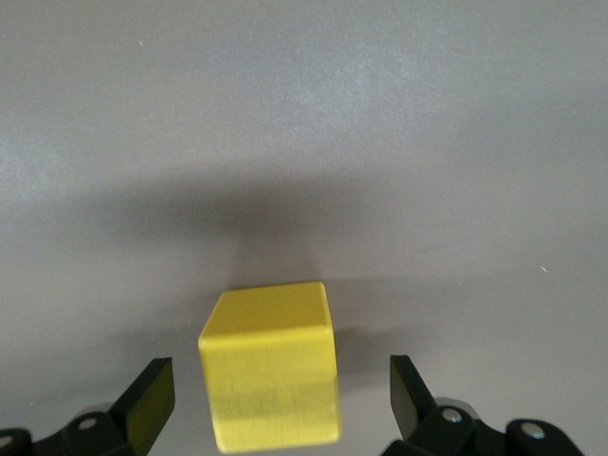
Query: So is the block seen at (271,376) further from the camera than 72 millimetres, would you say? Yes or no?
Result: Yes
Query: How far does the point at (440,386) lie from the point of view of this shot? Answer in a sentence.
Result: The point at (440,386) appears at a camera distance of 194 millimetres.
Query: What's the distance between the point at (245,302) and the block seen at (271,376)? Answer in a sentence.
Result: Measured in 3D, the distance from the point at (245,302) to the block seen at (271,376) is 38 millimetres.
